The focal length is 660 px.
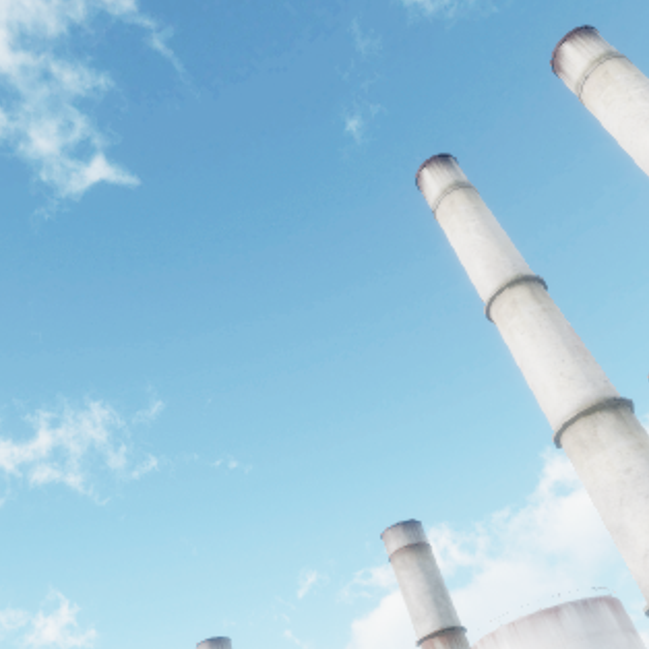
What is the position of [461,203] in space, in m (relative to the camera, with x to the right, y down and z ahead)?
(5.61, -4.70, 29.76)

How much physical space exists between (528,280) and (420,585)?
59031 millimetres

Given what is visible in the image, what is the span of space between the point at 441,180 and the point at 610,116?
6880 mm

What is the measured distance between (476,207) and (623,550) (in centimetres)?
1519

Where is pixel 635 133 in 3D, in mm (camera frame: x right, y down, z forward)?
(10875, -6383, 26007)

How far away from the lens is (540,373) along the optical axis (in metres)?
23.9

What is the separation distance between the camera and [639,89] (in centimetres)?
2658

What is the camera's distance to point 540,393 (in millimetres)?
23767

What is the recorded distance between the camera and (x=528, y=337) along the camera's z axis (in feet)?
81.2

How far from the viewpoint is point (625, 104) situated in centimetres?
2666

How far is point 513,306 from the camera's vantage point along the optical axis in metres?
25.7

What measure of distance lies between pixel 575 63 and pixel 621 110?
11.6 feet

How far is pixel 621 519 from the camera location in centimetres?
2000

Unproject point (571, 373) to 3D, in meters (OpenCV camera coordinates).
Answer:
(8.22, 1.92, 23.14)

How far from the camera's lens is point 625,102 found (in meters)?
26.7

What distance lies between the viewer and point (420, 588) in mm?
75131
